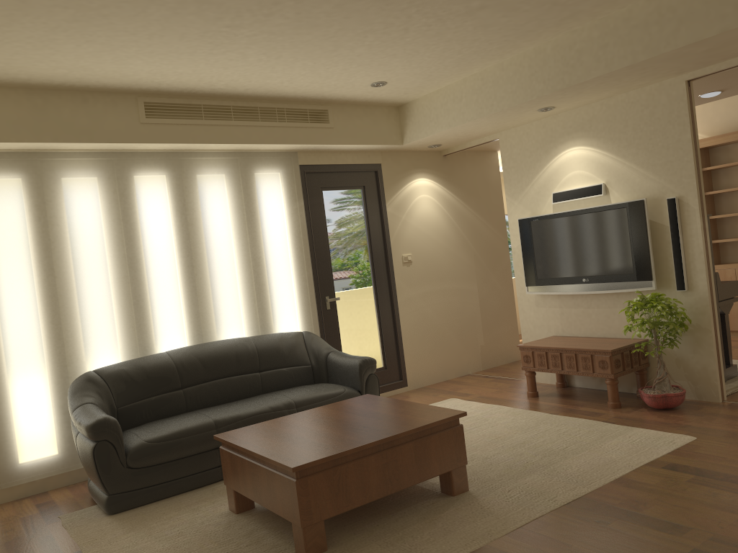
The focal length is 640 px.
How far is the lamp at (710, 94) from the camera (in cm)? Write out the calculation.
Edges: (699, 97), (722, 91)
True span ≈ 21.7 cm
Apparent span = sqrt((722 - 699)^2 + (97 - 91)^2) = 24 px
Depth = focal length * true span / apparent span = 640 * 21.7 / 24 = 578.7 cm
